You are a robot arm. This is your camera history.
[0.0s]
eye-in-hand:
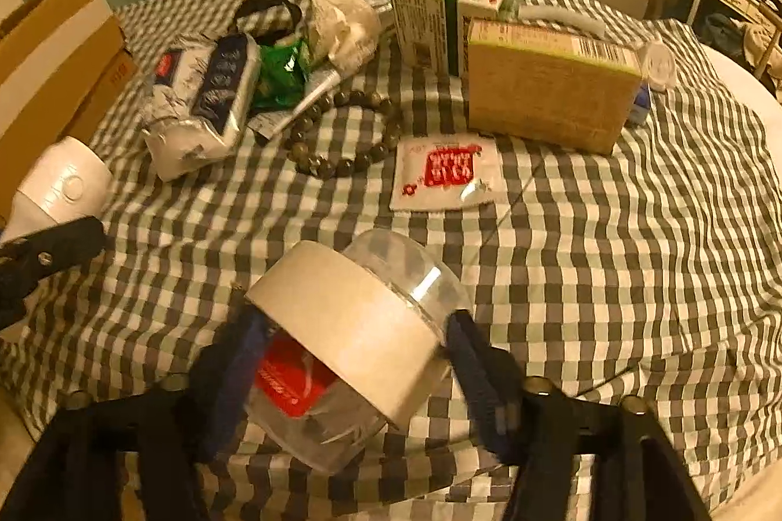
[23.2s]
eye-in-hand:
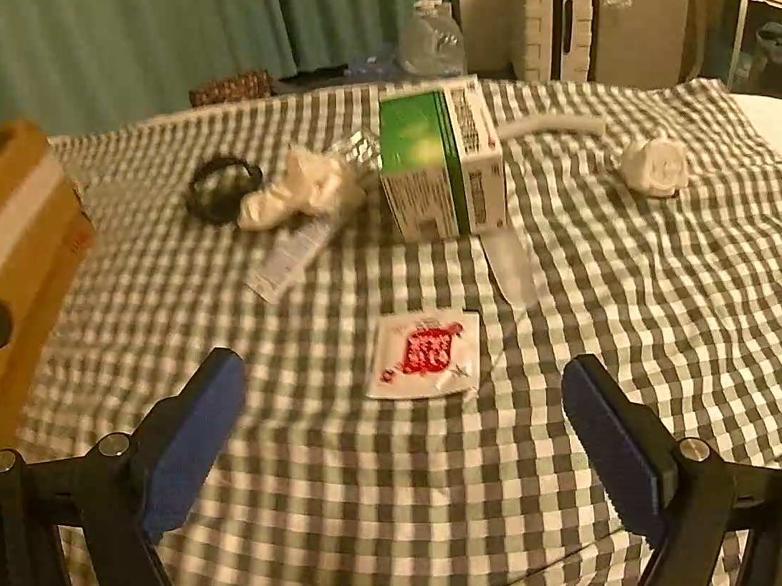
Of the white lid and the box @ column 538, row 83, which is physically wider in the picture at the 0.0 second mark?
box
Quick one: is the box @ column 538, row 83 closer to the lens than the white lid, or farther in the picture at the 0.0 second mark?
farther
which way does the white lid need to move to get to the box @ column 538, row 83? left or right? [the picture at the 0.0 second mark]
right
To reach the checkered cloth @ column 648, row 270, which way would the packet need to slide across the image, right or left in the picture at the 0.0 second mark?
right
